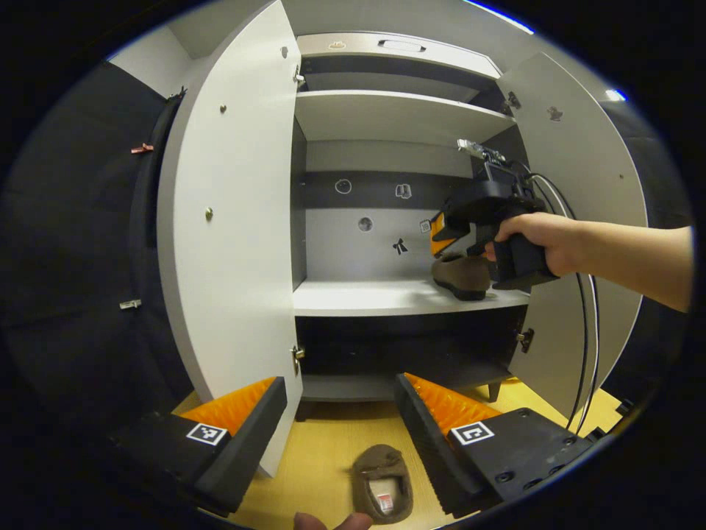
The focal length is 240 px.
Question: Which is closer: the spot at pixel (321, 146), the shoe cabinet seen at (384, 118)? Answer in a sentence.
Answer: The shoe cabinet seen at (384, 118) is closer.

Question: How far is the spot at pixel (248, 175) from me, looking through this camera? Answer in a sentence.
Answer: The camera is 7.5in from the spot at pixel (248, 175).

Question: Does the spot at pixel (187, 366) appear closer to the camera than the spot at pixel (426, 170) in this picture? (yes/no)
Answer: yes

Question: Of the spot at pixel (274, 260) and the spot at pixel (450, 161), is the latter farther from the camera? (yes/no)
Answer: yes

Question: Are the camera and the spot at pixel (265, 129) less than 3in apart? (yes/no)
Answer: no

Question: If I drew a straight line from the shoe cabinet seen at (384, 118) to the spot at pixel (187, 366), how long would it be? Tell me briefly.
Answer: Estimated: 23.7in.

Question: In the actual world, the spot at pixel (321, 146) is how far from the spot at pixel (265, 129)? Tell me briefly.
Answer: 16.7in

